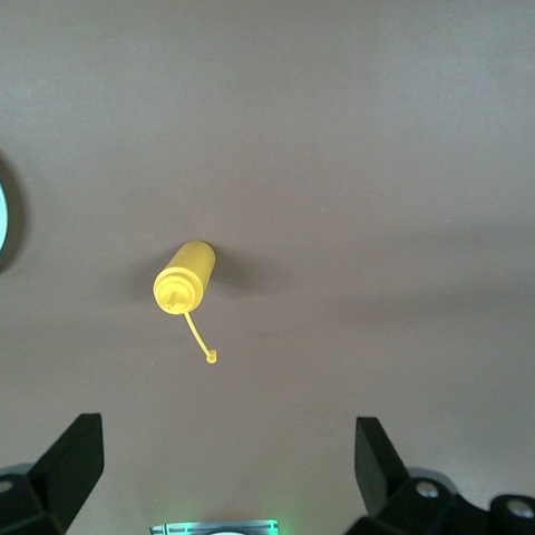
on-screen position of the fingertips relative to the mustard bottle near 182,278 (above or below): below
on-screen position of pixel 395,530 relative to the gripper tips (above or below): below
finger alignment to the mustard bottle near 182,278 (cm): 6 to the left, then 2 up
